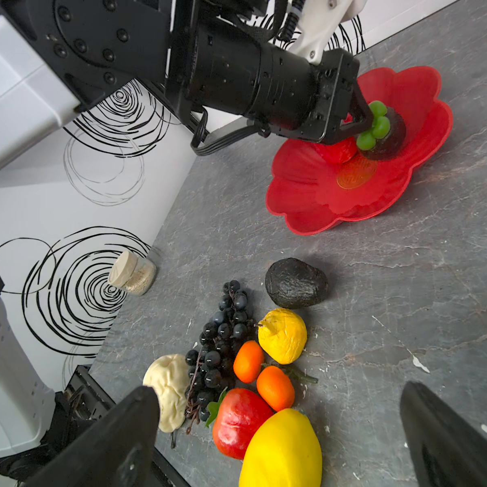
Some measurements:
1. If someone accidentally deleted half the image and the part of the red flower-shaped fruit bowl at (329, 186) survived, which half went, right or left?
Left.
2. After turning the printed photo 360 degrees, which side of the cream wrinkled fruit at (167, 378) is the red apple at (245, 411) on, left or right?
Right.
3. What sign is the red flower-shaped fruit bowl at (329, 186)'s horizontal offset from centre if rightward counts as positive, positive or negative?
Positive.
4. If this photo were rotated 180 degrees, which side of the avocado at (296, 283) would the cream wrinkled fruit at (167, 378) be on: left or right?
Right.
